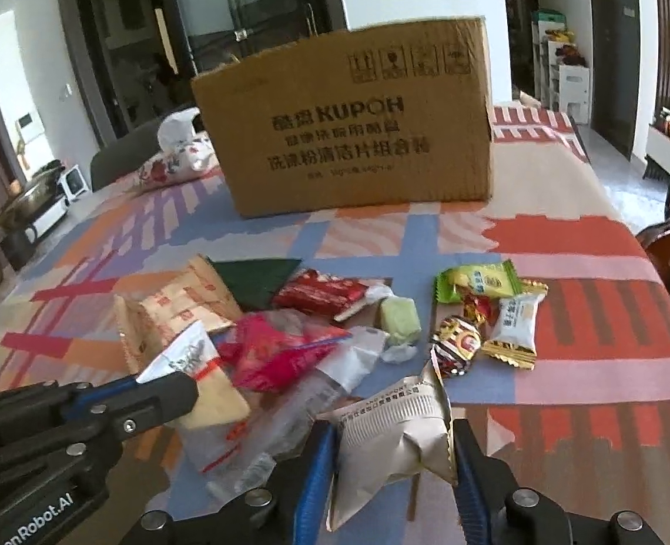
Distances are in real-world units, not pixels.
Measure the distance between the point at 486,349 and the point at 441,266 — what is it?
0.255 ft

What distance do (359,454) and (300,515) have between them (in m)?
0.034

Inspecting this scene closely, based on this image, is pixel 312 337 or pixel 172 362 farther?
pixel 312 337

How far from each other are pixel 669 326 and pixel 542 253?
0.093 m

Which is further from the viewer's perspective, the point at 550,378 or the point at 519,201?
the point at 519,201

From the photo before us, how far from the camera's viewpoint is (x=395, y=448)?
0.090 m

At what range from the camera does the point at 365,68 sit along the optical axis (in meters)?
0.223

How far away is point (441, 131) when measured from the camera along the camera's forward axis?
0.241 metres

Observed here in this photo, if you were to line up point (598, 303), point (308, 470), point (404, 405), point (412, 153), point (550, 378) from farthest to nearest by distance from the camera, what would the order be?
1. point (412, 153)
2. point (598, 303)
3. point (550, 378)
4. point (404, 405)
5. point (308, 470)

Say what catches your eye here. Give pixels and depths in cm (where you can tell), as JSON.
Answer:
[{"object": "clear-and-white snack packet", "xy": [206, 391]}, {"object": "patterned tablecloth", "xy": [591, 331], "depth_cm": 14.6}, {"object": "cardboard box", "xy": [350, 120], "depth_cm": 25.3}, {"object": "beige snack bag", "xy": [391, 438], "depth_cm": 9.2}]

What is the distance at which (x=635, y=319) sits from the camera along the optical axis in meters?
0.143

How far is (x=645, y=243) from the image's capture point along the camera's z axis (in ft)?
0.800

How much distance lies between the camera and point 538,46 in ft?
9.576

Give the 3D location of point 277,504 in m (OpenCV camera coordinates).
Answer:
(-0.015, 0.050, 0.067)

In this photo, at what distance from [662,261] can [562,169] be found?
15.0 cm

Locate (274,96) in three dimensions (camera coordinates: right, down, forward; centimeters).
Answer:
(-5.0, -13.5, 25.3)

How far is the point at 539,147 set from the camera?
351mm

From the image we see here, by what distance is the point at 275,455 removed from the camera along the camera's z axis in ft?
0.419
